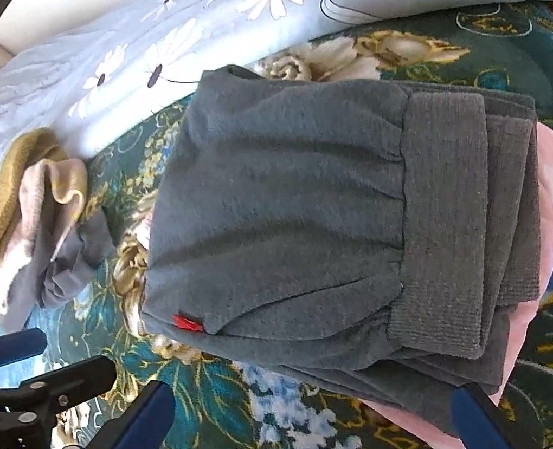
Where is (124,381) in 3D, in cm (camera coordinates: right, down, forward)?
(-18.4, 17.4, 33.1)

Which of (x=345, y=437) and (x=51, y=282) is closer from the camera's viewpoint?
(x=345, y=437)

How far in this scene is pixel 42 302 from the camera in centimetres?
47.2

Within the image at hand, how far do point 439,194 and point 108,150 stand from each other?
52.6 centimetres

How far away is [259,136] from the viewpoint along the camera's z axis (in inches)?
8.74

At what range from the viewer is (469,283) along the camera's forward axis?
0.142 metres

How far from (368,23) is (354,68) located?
0.091 metres

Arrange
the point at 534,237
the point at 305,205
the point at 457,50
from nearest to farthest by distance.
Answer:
the point at 534,237 < the point at 305,205 < the point at 457,50

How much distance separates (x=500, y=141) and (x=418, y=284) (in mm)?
97

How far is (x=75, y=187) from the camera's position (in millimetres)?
486

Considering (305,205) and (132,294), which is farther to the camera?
(132,294)

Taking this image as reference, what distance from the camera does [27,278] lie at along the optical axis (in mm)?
451

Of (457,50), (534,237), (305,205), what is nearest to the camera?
(534,237)

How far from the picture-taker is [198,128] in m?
0.251

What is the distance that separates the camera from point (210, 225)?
223 millimetres

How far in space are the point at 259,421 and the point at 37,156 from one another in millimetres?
631

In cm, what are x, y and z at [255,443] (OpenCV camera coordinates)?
(-2.1, 17.9, 23.3)

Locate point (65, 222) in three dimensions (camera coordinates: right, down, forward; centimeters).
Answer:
(-34.8, -2.0, 47.3)

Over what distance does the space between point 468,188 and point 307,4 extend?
1.064ft

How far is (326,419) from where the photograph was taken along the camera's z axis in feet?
0.705

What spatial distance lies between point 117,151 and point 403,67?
430mm

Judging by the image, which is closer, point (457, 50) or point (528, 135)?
point (528, 135)

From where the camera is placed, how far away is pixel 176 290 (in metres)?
0.214
